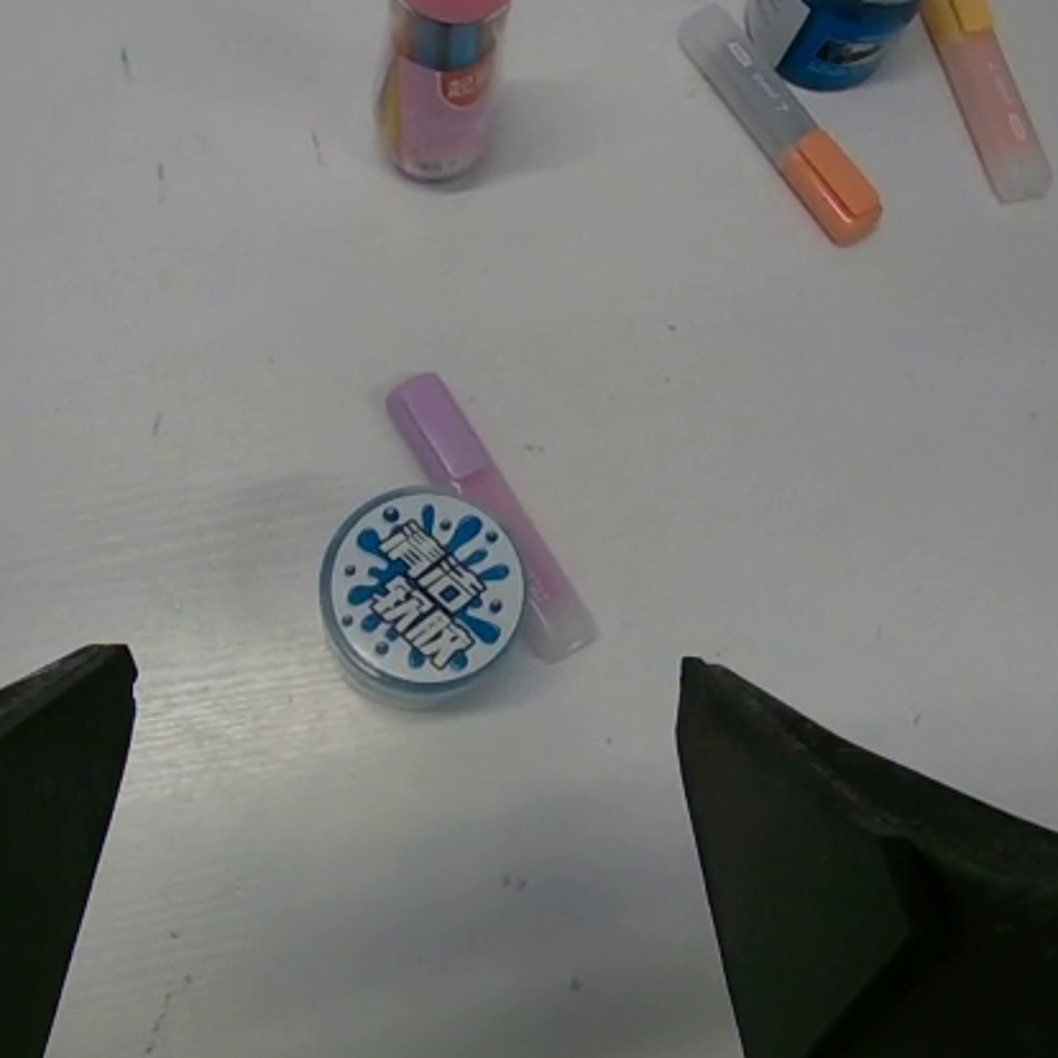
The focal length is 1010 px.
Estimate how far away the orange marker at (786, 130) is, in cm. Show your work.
Real span ~ 12.0 cm
Endpoints: (695, 16), (867, 232)
Span in the image = sqrt((867 - 695)**2 + (232 - 16)**2) = 276 px
Depth = focal length * real span / span in the image = 1010 * 12.0 / 276 = 43.9 cm
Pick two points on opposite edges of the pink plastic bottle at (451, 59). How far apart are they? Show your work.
Real span ~ 3.8 cm
Endpoints: (389, 55), (499, 63)
Span in the image = sqrt((499 - 389)**2 + (63 - 55)**2) = 110 px
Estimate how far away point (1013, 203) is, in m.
0.427
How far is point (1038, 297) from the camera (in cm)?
41.9
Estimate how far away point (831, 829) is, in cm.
8.9
